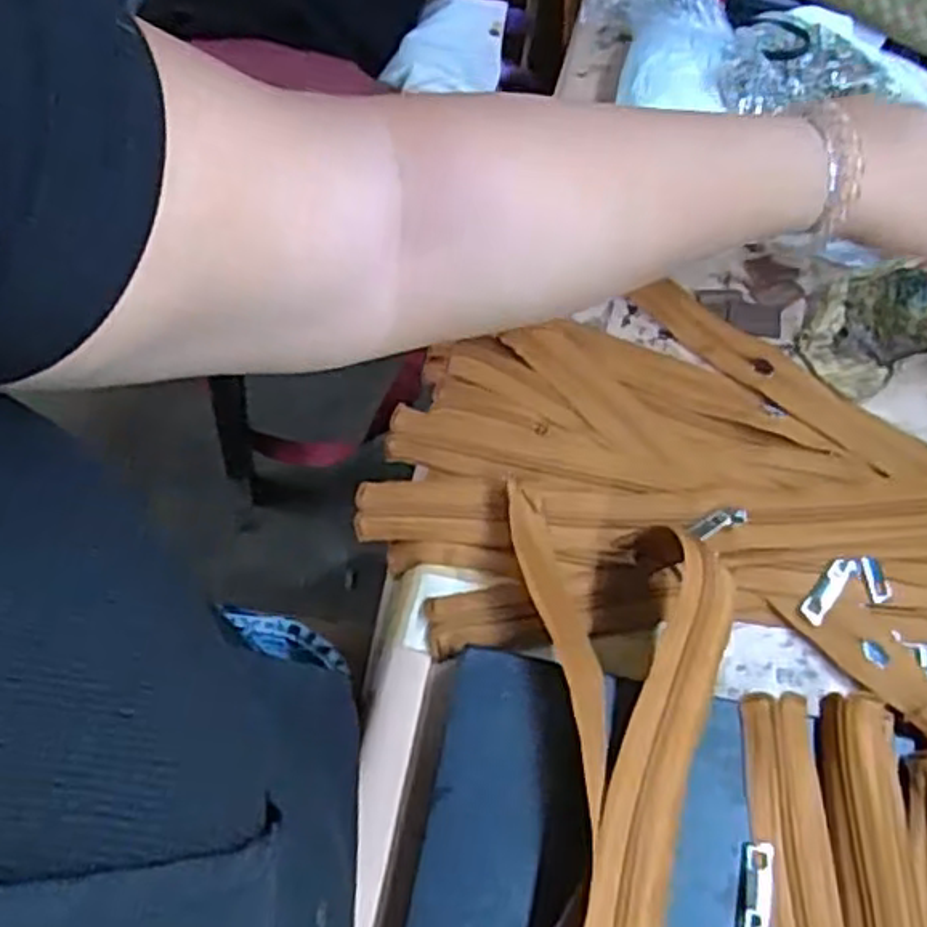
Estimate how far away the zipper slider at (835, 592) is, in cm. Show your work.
Endpoints: (798, 611), (888, 581)
True size ≈ 4.5 cm
Size in the image = √((888 - 798)² + (611 - 581)²) = 95 px
Focal length ≈ 910 px
Distance = focal length · true size / size in the image = 910 · 4.5 / 95 = 43.1 cm
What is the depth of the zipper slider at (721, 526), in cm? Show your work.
Endpoints: (691, 536), (746, 510)
True size ≈ 3.0 cm
Size in the image = √((746 - 691)² + (536 - 510)²) = 61 px
Distance = focal length · true size / size in the image = 910 · 3.0 / 61 = 44.8 cm
